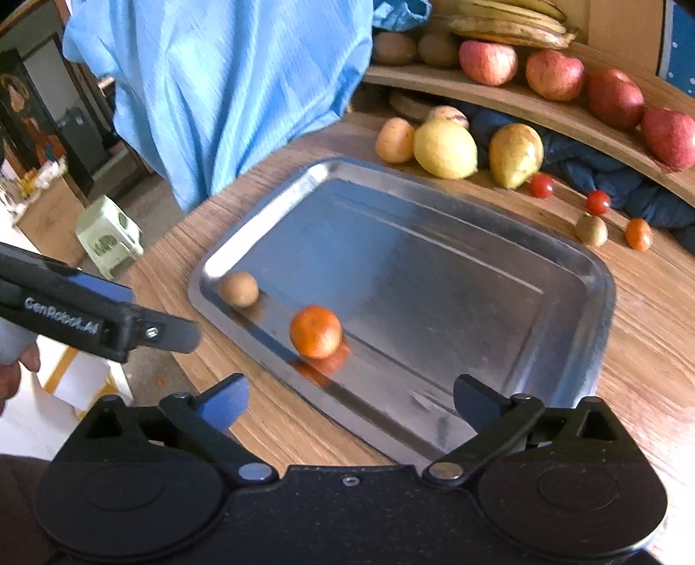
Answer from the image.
excess range of the green stool located at (109, 235) relative to the point at (367, 260): 1.05 meters
excess range of the pear located at (515, 154) relative to the steel tray located at (604, 304): 0.07 meters
excess range of the point at (329, 54) relative to the small kiwi located at (592, 229): 0.10 meters
closer to camera (the curved shelf located at (565, 117) vs the blue cloth located at (243, 87)): The curved shelf
